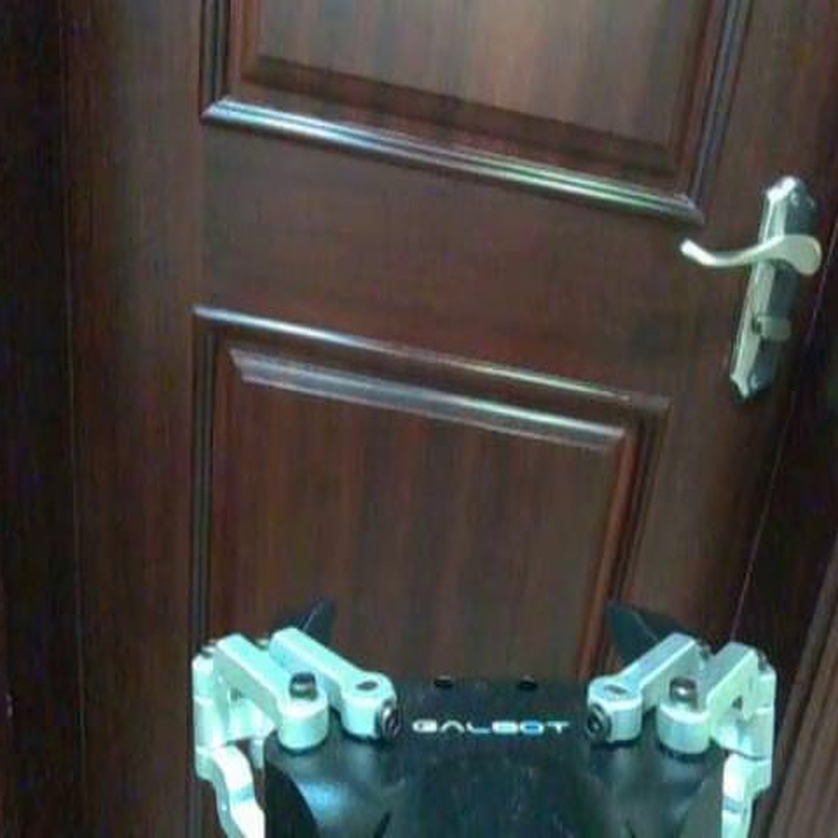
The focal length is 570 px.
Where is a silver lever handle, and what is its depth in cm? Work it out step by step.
Pixel: (795, 248)
Edge pixels: (685, 254), (821, 254)
Size in pixels = 821 - 685 = 136 px
True size ≈ 11.4 cm
Distance = focal length × true size / size in pixels = 570 × 11.4 / 136 = 47.8 cm
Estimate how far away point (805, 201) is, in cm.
49.6
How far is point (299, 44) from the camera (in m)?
0.474
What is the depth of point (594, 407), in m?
0.551
